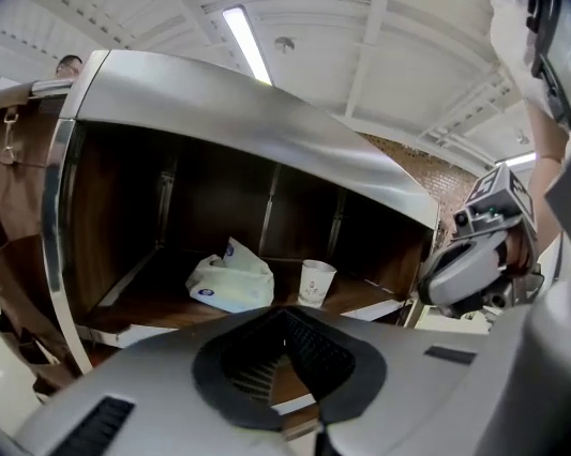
Prompt: Depth estimate for the spot at pixel [306, 318], please.
Response: About 3.6 in.

Prompt: Check which of the spot at pixel [226, 323] and the spot at pixel [310, 279] is farther from the camera.
Response: I think the spot at pixel [310, 279].

Prompt: Along the viewing direction, how far away is the spot at pixel [306, 329]?
Response: Roughly 3.3 in.

Prompt: Of the spot at pixel [320, 334] and the spot at pixel [206, 350], which one is farther from the camera?
Response: It's the spot at pixel [320, 334].

Prompt: Tell me how far into the scene the spot at pixel [244, 334] sits, measured from the camera.
Response: Depth: 2.8 in.

Prompt: how far away is the spot at pixel [244, 334] from the spot at pixel [320, 334]
Response: Somewhere around 1.5 in.

